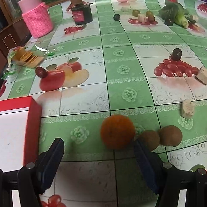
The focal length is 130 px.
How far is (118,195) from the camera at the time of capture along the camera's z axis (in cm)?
10.3

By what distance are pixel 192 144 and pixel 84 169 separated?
12.7 centimetres

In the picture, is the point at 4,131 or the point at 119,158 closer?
the point at 119,158

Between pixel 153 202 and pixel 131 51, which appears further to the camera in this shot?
pixel 131 51

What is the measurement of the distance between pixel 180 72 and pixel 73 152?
0.20m

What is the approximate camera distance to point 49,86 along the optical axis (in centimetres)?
19.5

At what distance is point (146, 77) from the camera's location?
18.0cm

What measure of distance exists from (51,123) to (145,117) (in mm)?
121

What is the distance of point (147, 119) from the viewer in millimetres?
146

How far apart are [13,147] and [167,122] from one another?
20.1cm

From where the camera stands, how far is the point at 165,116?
0.473ft

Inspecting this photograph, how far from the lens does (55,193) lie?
0.352 feet

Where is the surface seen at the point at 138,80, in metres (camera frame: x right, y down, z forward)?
(0.051, -0.034, 0.179)

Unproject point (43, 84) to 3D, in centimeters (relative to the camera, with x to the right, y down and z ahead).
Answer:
(-10.2, -3.3, 20.1)

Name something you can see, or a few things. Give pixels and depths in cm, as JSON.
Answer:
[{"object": "pink knit-covered jar", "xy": [37, 18], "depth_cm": 26.9}, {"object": "snack packet", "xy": [27, 57], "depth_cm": 23.8}, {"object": "red tray", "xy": [31, 123], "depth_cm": 13.4}, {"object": "orange", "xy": [118, 130], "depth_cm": 11.4}]

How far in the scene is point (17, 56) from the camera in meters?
0.23

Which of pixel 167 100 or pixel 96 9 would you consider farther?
pixel 96 9

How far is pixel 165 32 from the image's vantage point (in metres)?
0.26
